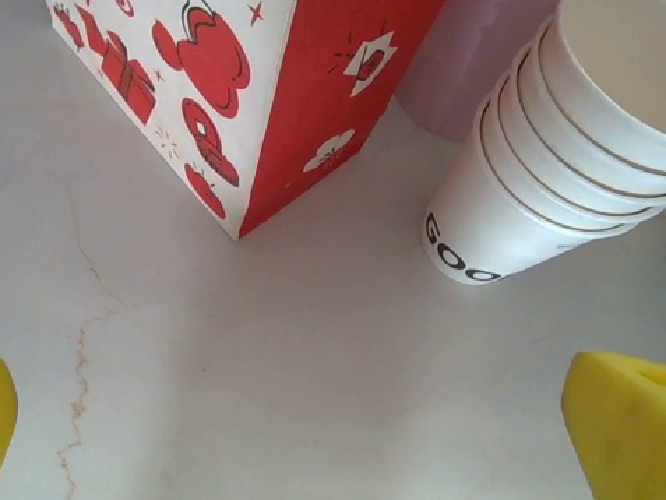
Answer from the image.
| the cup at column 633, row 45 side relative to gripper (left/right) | right |
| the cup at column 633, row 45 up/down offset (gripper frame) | up by 1 inch |
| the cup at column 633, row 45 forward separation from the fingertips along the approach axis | 6 inches |
